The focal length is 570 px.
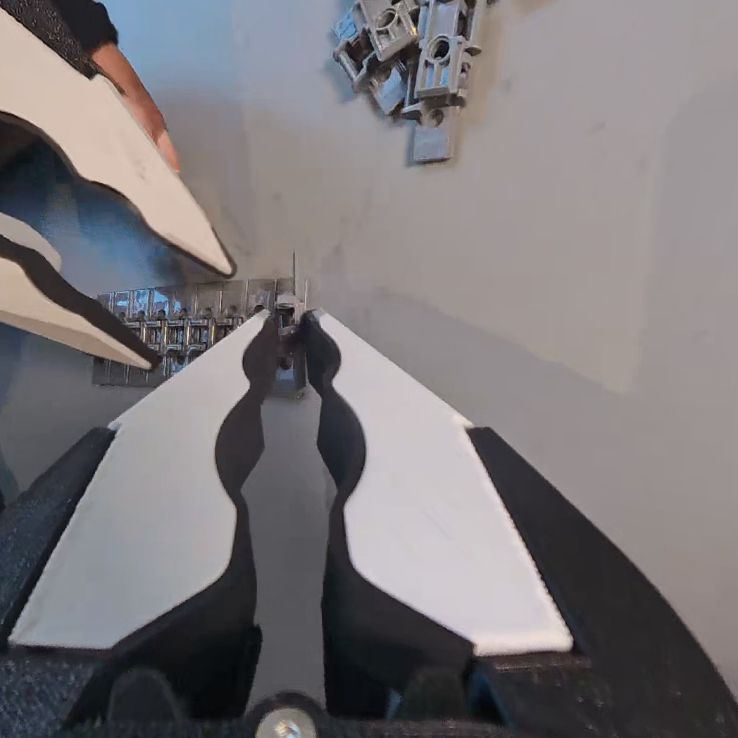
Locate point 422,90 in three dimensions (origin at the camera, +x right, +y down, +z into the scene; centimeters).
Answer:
(1.1, -7.1, 14.9)

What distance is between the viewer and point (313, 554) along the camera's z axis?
171 millimetres

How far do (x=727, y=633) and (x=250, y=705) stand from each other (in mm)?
136

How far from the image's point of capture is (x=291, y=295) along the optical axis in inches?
6.37

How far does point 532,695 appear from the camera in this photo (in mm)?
61

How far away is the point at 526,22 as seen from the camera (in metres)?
0.149

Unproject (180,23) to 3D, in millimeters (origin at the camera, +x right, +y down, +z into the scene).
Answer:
(-76, -133, 212)

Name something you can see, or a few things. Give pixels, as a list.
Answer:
- single grey link (294, 303)
- chain (187, 303)

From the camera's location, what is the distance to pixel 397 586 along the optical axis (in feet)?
0.231

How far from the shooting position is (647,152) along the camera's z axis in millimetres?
135

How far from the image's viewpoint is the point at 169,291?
0.672ft

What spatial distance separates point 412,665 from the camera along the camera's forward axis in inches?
2.73

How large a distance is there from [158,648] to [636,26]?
156mm
